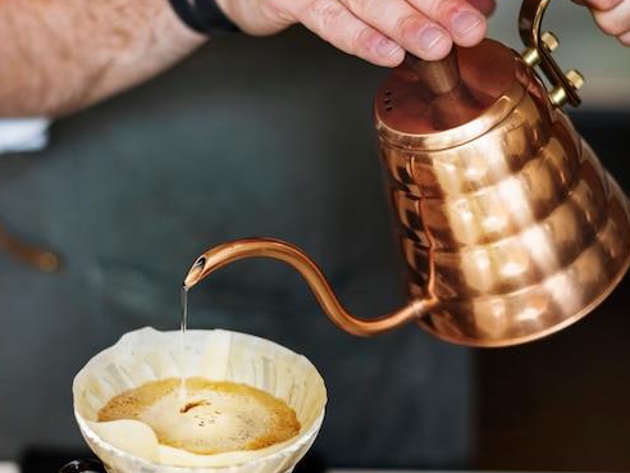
### I need the length of the coffee crema foam. Report lengths in inches.
3.5

### Tell me the distance between the camera and the kettle gooseneck spout. Report lengths in inches.
34.8

### Can you tell how far the coffee crema foam is from the camera, in inches?
33.1

